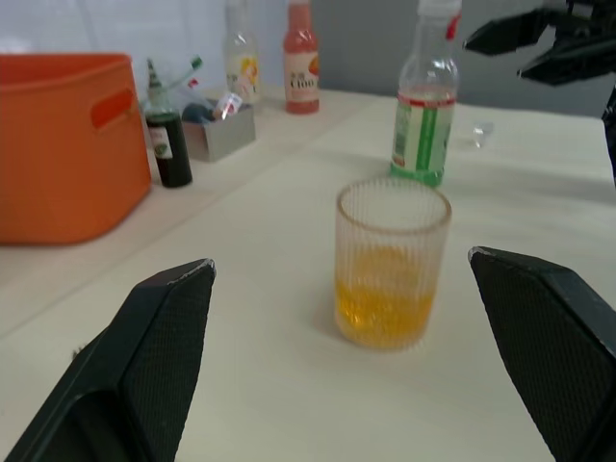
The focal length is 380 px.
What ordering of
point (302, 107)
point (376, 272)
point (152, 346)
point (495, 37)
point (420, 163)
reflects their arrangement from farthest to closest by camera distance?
1. point (302, 107)
2. point (420, 163)
3. point (495, 37)
4. point (376, 272)
5. point (152, 346)

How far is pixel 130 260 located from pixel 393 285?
240 millimetres

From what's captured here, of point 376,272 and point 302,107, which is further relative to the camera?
point 302,107

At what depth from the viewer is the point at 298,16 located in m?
0.63

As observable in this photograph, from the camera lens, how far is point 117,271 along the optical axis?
1.071 ft

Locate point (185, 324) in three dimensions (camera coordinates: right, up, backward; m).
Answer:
(-0.025, -0.019, -0.078)

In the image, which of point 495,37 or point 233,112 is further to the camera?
point 233,112

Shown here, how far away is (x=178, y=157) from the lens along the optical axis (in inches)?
17.18

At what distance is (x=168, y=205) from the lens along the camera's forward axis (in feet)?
1.39

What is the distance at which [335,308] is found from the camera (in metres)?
0.27

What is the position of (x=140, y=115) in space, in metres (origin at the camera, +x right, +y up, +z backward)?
(-0.178, 0.124, -0.406)

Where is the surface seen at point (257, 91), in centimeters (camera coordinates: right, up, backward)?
(-8.6, 24.7, -67.4)

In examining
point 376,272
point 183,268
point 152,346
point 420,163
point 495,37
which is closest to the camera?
point 152,346

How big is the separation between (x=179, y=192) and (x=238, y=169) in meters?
0.09

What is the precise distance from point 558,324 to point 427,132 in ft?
1.20

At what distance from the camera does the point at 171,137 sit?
0.42 m

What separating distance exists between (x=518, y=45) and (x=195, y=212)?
34.8 cm

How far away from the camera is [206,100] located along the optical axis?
55.9 cm

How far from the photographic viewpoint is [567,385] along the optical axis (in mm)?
65

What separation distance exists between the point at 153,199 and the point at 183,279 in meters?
0.39

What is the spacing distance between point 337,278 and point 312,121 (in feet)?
1.51

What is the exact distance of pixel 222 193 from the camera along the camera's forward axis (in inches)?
17.49

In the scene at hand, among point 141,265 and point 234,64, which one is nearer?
point 141,265
